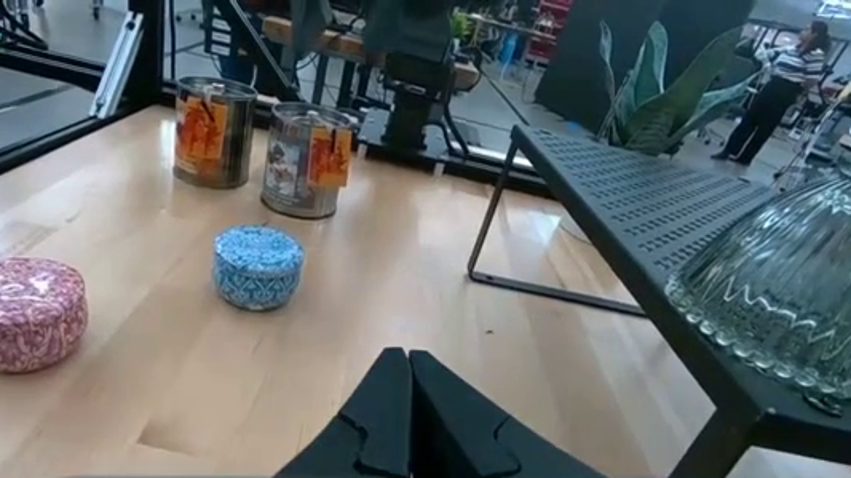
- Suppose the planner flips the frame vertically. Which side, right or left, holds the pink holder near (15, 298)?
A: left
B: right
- A
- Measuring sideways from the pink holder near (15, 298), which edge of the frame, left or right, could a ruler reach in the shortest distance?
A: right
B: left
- B
